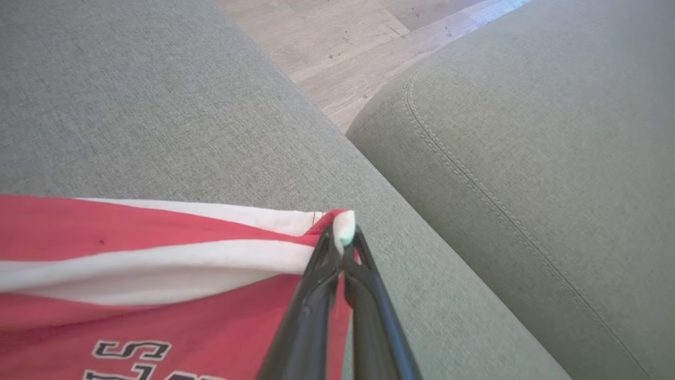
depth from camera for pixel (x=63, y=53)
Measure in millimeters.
About 177 millimeters.

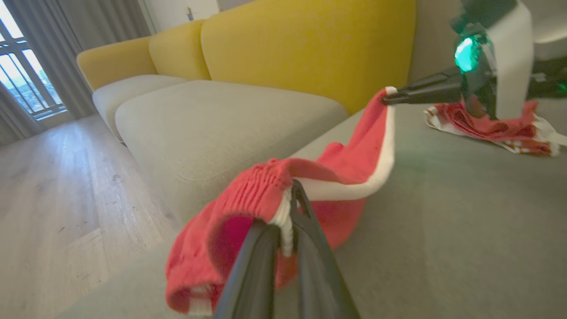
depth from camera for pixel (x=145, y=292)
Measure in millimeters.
About 217 millimeters.

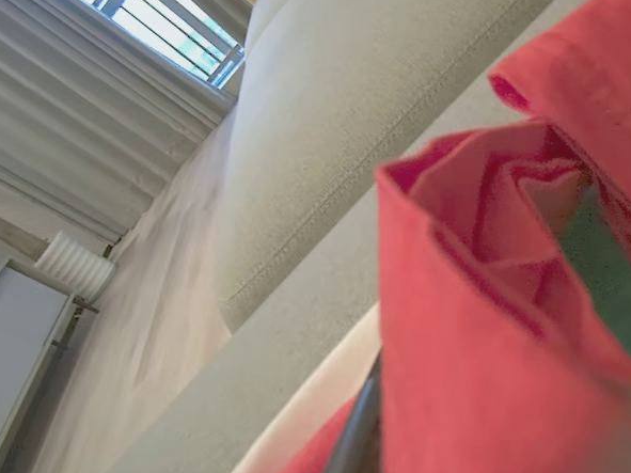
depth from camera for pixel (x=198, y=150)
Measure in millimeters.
About 3650 millimeters.

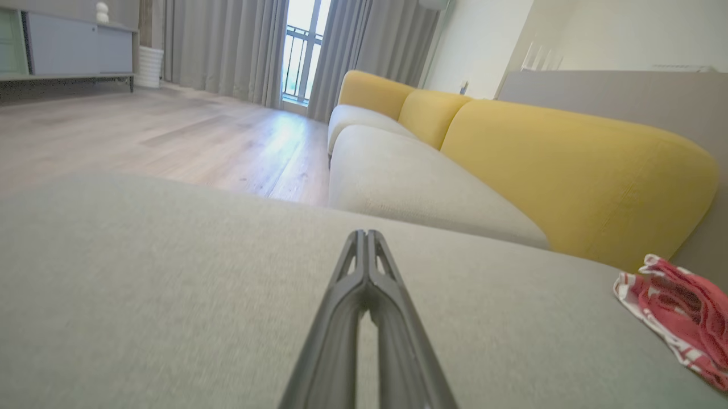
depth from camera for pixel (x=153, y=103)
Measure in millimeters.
About 2122 millimeters.

